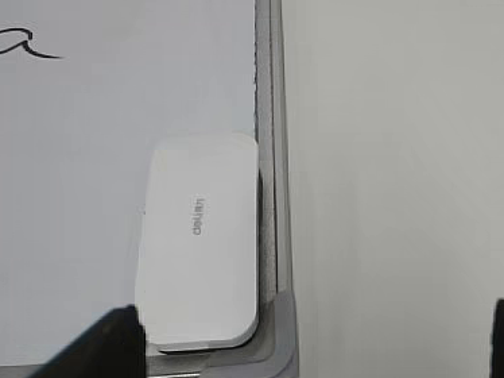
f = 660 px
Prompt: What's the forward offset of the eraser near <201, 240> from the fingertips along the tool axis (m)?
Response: roughly 0.203 meters

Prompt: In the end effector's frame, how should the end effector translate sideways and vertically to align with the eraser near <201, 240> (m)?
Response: 0.054 meters left / 0.080 meters down

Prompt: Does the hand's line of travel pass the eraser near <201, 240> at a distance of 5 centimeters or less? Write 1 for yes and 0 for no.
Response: 0

